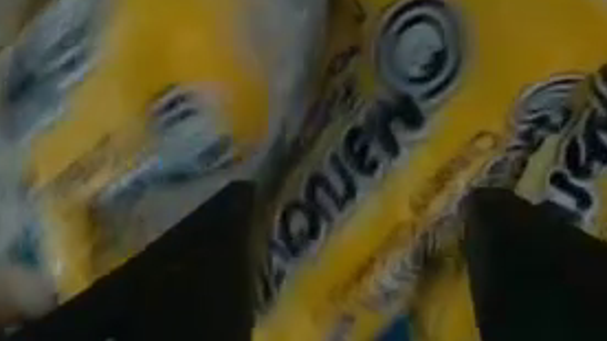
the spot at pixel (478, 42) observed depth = 5 inches.
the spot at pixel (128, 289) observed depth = 3 inches.
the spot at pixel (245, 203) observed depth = 4 inches.
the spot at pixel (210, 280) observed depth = 3 inches.
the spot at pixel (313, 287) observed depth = 6 inches.
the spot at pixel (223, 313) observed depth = 3 inches.
